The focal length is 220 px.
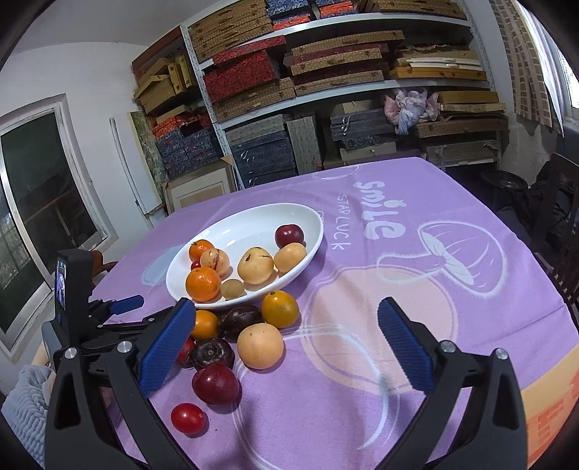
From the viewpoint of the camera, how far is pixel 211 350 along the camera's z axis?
193 mm

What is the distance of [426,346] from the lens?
0.065m

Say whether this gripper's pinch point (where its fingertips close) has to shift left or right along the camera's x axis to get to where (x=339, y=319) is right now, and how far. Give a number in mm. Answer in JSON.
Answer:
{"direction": "right", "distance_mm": 53}

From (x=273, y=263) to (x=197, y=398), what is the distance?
18.5 centimetres

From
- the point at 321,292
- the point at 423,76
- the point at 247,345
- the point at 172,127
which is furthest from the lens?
the point at 172,127

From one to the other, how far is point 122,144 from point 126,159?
12.6 centimetres

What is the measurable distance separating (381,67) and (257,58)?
2.373ft

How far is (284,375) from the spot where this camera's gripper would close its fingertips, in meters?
0.097

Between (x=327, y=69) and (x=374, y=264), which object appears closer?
(x=374, y=264)

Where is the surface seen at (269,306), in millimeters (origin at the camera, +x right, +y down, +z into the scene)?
(-16, 66, 210)

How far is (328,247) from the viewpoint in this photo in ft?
1.053

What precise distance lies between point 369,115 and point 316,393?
134.6 centimetres

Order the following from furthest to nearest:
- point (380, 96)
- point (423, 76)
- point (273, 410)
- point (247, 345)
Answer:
point (380, 96)
point (423, 76)
point (247, 345)
point (273, 410)

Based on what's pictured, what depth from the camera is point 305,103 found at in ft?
4.046

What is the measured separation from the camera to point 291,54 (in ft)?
3.569

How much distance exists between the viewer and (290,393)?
0.509ft

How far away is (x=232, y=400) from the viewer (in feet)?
0.480

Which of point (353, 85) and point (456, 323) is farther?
point (353, 85)

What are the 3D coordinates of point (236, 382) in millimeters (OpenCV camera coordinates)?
(-42, 123, 157)

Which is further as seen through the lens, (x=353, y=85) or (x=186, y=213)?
(x=353, y=85)

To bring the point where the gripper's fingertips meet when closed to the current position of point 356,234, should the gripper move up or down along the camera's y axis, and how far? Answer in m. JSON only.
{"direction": "up", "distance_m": 0.042}

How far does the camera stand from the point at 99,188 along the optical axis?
106.1 cm

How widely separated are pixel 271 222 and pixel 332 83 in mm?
1079

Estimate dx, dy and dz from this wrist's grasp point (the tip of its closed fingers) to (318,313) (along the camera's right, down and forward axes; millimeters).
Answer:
(33, 42, 94)

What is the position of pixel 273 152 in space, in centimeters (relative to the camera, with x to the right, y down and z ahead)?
(-8.0, -54.7, 134.6)

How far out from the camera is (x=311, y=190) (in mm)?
545

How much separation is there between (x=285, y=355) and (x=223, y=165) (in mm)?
1376
